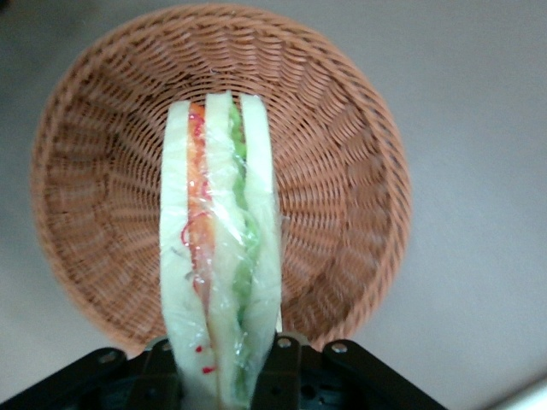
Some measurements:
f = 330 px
<question>Estimate how far the spot at pixel [126, 263] lies from the spot at pixel [16, 201] in the physical scene. Round it.</question>
<answer>13 centimeters</answer>
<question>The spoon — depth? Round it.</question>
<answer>no spoon in view</answer>
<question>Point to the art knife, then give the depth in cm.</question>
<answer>art knife not found</answer>
<question>Find the basket. Give the pixel, then the depth in cm.</question>
<answer>[342, 162], 28 centimeters</answer>
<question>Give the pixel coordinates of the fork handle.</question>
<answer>no fork handle in this image</answer>
<question>Give a pixel on the sandwich, and its distance along the optical axis in cm.</question>
<answer>[220, 247], 10 centimeters</answer>
